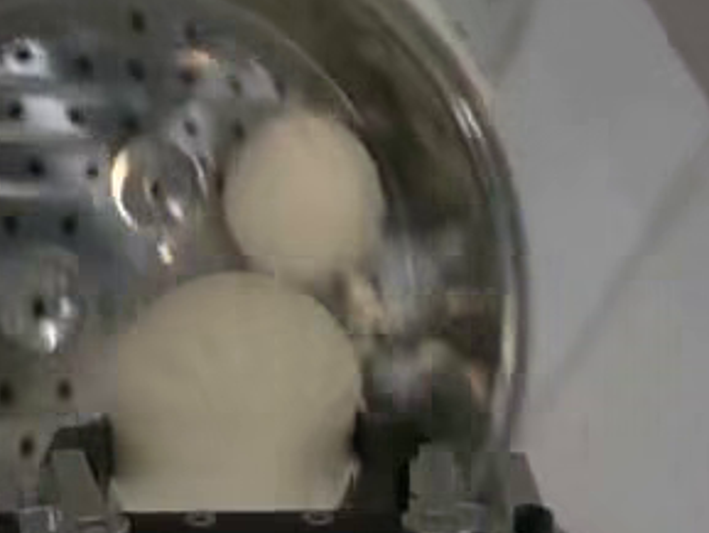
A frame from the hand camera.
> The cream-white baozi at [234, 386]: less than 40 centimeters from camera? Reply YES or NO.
YES.
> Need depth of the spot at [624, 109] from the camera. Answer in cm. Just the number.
71.1
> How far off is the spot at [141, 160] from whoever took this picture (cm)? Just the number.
34.0
